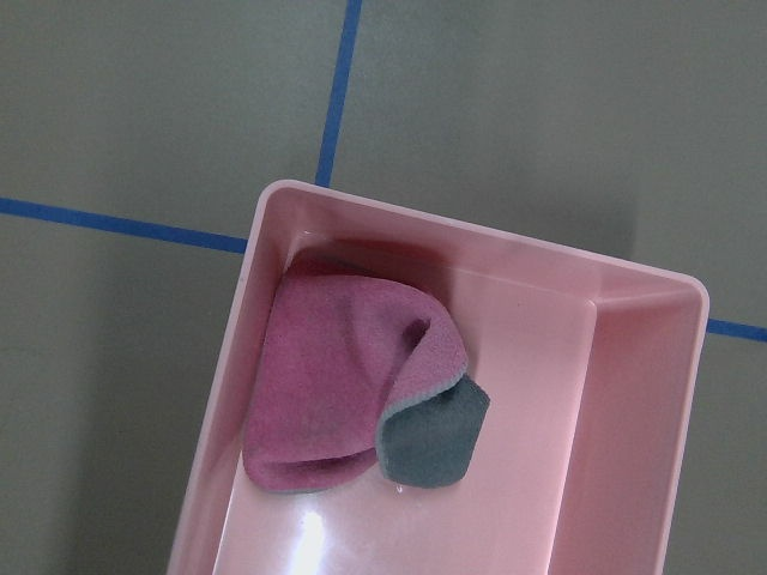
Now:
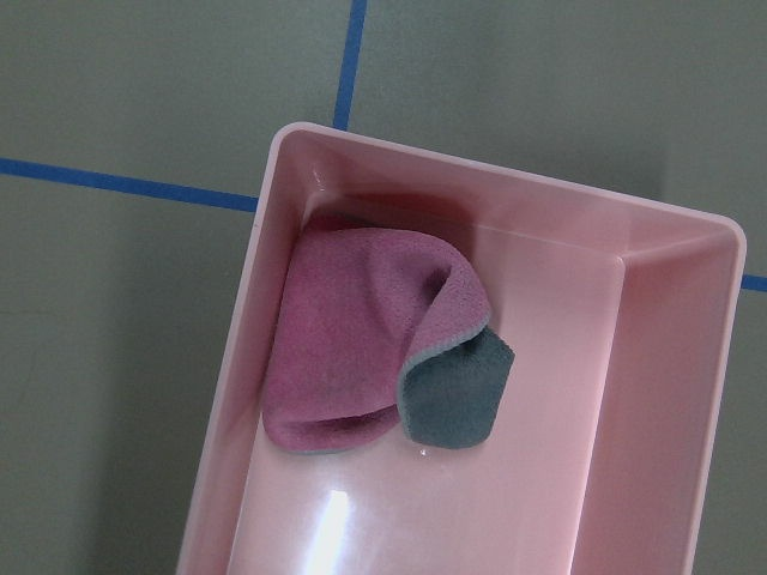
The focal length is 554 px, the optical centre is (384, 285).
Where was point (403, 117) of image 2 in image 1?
[386, 163]
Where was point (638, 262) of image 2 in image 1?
[609, 308]
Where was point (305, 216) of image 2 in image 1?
[288, 259]
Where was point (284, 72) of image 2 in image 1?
[270, 116]
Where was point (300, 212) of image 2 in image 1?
[283, 257]
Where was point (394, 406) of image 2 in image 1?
[373, 449]
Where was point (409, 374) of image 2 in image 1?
[388, 421]
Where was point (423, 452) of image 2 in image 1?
[400, 489]
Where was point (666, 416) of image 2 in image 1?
[633, 461]
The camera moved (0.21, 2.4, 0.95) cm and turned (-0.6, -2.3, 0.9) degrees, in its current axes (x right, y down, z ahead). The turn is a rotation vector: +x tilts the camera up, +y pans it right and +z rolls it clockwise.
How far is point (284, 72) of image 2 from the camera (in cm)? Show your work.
In image 1: (270, 116)
Lens distortion: small
Without the rotation = (270, 116) rotated by (0.6, 2.3, -0.9) degrees = (290, 113)
Parallax in y = 113 − 72 = 41 px
Pixels from centre = 113 − 285 = -172 px
Depth = (focal length × move down − pixels from centre × move ahead) / parallax = (554 × 2.4 − (-172) × 0.95) / 41 = (1329.6 − (-163.4)) / 41 = 1493 / 41 = 36.4 cm
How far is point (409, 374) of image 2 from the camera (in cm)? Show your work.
In image 1: (388, 421)
Lens distortion: small
Without the rotation = (388, 421) rotated by (0.6, 2.3, -0.9) degrees = (412, 415)
Parallax in y = 415 − 374 = 41 px
Pixels from centre = 415 − 285 = 130 px
Depth = (focal length × move down − pixels from centre × move ahead) / parallax = (554 × 2.4 − 130 × 0.95) / 41 = (1329.6 − 123.5) / 41 = 1206.1 / 41 = 29.4 cm
